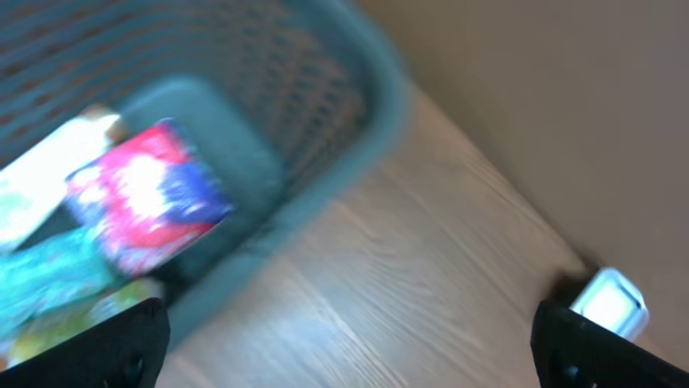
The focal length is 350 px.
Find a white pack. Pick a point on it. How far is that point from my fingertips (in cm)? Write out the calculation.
Where the fingertips would meet: pixel (342, 319), depth ≈ 9.5 cm
White pack: pixel (44, 177), depth ≈ 36.8 cm
Forward = object depth − fingertip depth = 36.8 − 9.5 = 27.3 cm
Right of the fingertips ≈ -31.9 cm
Down from the fingertips ≈ -5.3 cm
Straight-line distance = √(forward² + right² + down²) = √(27.3² + (-31.9)² + (-5.3)²) = 42.3 cm
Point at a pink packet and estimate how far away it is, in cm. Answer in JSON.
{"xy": [145, 199], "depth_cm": 35.8}
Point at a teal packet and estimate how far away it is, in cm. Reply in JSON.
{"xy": [48, 274], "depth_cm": 34.4}
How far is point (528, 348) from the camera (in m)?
0.548
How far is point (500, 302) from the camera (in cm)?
55.6
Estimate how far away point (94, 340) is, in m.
0.072
